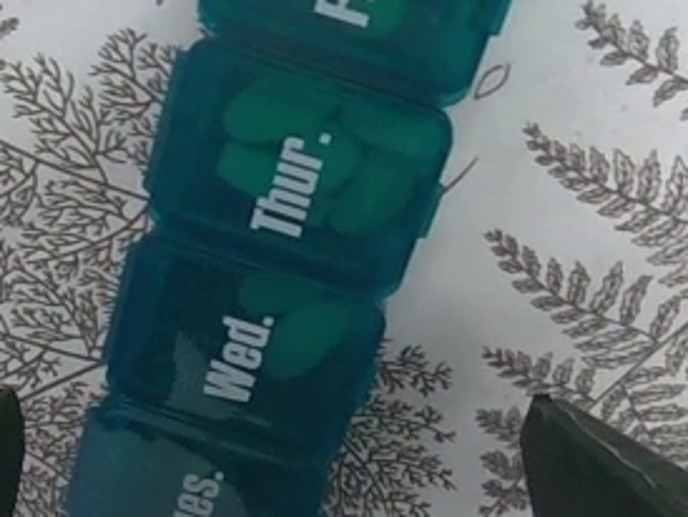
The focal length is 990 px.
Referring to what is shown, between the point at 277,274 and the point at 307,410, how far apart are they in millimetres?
22

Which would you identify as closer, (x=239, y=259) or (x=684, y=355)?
(x=239, y=259)

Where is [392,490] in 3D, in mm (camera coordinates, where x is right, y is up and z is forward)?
(9, -42, 179)

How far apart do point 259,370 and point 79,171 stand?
4.7 cm

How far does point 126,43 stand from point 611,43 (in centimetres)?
7.5

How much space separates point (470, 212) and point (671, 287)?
35mm

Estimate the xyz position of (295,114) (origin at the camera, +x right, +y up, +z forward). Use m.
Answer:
(-0.007, 0.019, 0.135)

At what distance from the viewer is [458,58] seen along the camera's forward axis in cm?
13.2

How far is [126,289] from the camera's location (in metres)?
0.145

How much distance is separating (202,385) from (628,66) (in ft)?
0.265

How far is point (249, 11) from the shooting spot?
0.429 ft

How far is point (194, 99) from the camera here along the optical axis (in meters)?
0.136

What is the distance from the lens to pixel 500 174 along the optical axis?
0.524 ft

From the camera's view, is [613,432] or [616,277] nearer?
[613,432]

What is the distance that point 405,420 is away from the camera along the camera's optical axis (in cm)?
17.4

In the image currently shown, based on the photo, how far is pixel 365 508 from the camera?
0.593 ft

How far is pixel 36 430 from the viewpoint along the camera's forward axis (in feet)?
0.588

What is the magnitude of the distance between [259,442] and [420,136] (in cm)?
5.3

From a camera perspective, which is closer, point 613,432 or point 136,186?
point 613,432

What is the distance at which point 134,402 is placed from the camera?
150 mm

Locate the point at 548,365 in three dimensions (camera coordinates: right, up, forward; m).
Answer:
(0.035, -0.018, 0.169)
